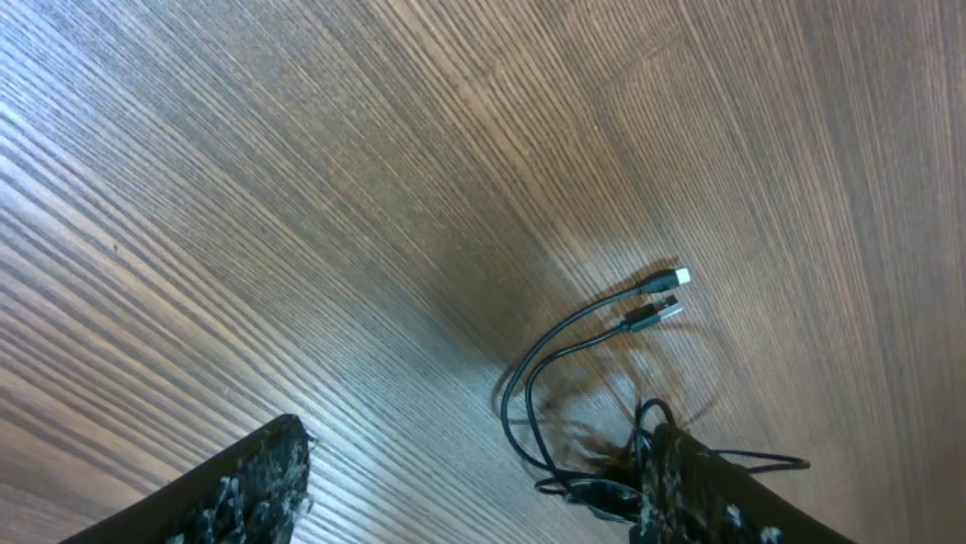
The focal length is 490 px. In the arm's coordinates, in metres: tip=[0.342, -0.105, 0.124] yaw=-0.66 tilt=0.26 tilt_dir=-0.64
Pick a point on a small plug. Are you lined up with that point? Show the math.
Small plug: pixel (642, 318)
Where the gripper would land: (400, 217)
Offset right in the picture ≈ 0.131 m
Offset up in the picture ≈ -0.069 m
Picture right, in the arm's axes = (cos(yaw), sin(yaw)) = (cos(-0.66), sin(-0.66)) = (0.790, -0.613)
Picture up, in the arm's axes = (-sin(yaw), cos(yaw)) = (0.613, 0.790)
Move = offset right * picture right + offset up * picture up = 0.131 * (0.790, -0.613) + (-0.069) * (0.613, 0.790) = (0.061, -0.135) m
New position = tip + move = (0.342, -0.105) + (0.061, -0.135) = (0.403, -0.240) m
Distance to move = sqrt(0.061^2 + (-0.135)^2) = 0.148 m
Lined up (within 0.02 m)? 0.148 >= 0.02, so no
